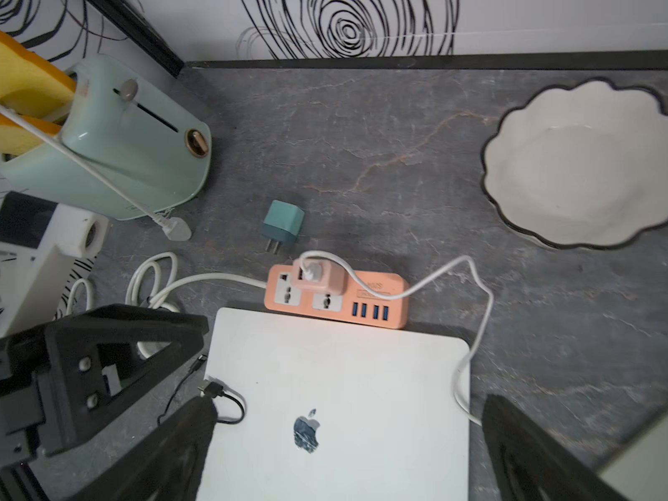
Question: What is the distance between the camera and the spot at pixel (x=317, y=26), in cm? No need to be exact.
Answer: It's about 41 cm away.

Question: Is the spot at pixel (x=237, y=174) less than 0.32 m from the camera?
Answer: No

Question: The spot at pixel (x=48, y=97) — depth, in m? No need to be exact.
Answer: 0.37 m, roughly.

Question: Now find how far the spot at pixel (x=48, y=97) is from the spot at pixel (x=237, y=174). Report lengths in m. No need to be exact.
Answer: I get 0.23 m.

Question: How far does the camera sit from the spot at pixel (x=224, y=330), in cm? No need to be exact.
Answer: Looks like 36 cm.

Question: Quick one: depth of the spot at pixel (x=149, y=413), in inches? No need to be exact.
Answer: The spot at pixel (x=149, y=413) sits about 16 in away.

